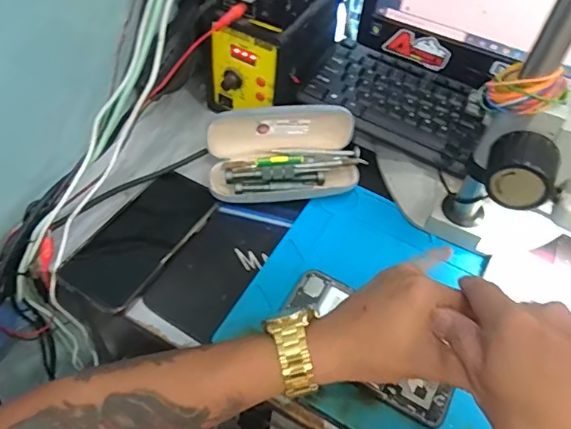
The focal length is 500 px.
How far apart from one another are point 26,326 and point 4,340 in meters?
0.024

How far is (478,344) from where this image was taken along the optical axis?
0.955 feet

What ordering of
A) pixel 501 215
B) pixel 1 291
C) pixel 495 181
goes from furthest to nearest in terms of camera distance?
pixel 501 215, pixel 1 291, pixel 495 181

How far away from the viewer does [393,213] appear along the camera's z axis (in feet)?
1.733

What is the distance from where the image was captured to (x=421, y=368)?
0.334 m

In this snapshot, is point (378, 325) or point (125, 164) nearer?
point (378, 325)

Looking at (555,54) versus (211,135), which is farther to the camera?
(211,135)

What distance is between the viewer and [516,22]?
0.461m

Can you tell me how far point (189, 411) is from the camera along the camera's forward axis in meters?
0.343

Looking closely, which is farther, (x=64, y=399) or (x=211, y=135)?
(x=211, y=135)

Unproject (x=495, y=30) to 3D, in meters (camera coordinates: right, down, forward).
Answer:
(0.210, -0.183, 0.476)

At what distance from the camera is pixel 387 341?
0.339m

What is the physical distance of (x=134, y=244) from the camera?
551mm

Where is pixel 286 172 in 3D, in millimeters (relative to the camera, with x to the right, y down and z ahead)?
(2, -45, 523)

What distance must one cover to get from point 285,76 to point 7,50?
0.262 m

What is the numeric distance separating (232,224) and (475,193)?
24.0 cm

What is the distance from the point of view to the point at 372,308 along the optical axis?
348 mm

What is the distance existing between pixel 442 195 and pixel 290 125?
7.12 inches

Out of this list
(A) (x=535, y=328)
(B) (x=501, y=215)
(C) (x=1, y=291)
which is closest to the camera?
(A) (x=535, y=328)

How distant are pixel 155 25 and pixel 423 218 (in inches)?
12.54

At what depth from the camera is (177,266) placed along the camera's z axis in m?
0.478

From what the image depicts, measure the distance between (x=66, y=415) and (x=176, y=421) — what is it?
70 mm

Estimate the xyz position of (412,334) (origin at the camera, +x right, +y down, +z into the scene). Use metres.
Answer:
(0.085, 0.080, 0.336)
